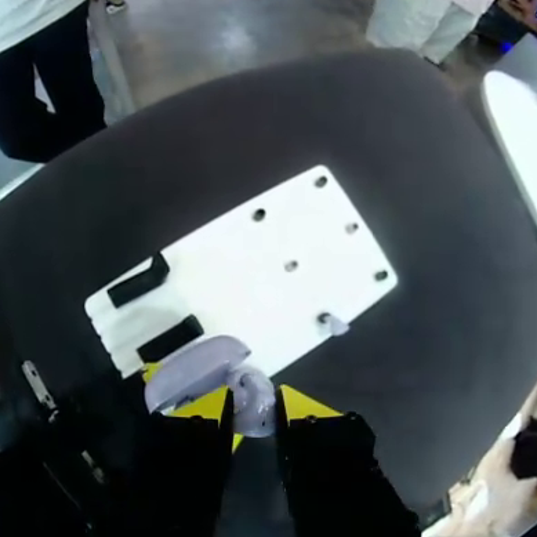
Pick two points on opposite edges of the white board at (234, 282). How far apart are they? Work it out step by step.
Real size ≈ 15.8 cm
Opposite edges: (201, 226), (283, 367)
Size in pixels = sqrt((283 - 201)^2 + (367 - 226)^2) = 163 px
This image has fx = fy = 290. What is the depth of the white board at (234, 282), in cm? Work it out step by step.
Depth = focal length * real size / size in pixels = 290 * 15.8 / 163 = 28.1 cm
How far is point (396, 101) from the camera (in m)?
0.343
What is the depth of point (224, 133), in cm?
29.9
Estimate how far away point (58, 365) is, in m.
0.240
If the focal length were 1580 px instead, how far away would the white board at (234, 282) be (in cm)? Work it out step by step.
Depth = focal length * real size / size in pixels = 1580 * 15.8 / 163 = 153.2 cm
